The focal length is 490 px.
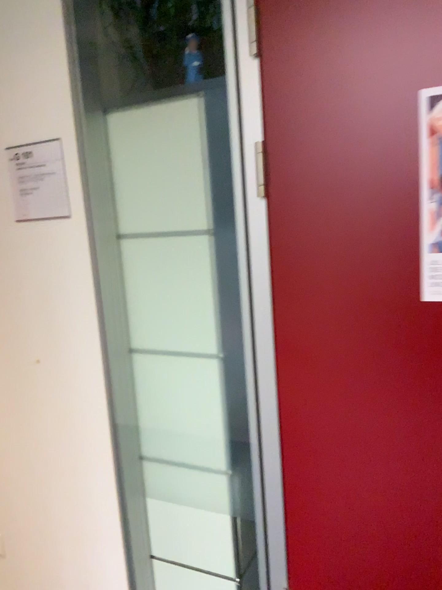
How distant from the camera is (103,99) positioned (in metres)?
1.41

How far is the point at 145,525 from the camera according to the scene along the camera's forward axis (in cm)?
161

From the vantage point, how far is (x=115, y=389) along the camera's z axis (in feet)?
4.83

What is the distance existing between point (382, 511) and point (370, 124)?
865 millimetres

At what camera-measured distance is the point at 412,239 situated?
1.02 m

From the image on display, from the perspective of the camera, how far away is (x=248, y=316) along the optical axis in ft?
3.94

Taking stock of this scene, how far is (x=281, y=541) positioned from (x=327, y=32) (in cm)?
121

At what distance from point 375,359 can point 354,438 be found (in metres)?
0.20

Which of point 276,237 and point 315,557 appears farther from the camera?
point 315,557

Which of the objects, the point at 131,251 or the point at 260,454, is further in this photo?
the point at 131,251

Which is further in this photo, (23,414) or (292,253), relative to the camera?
(23,414)

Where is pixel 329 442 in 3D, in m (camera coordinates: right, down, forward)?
(0.26, 0.37, 1.17)

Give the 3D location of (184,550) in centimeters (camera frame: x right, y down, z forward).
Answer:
(-11, 84, 158)

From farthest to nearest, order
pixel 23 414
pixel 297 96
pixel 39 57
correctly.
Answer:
1. pixel 23 414
2. pixel 39 57
3. pixel 297 96

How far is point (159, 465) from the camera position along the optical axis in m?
1.56

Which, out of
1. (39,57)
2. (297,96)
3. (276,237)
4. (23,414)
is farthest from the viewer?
(23,414)

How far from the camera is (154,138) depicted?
53.7 inches

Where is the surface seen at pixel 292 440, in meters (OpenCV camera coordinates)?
(0.18, 0.37, 1.21)

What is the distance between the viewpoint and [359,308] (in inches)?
42.8

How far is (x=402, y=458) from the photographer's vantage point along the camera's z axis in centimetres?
110

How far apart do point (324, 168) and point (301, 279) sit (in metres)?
0.25

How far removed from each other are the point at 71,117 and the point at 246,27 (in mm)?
537

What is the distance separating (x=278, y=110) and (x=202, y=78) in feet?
1.18
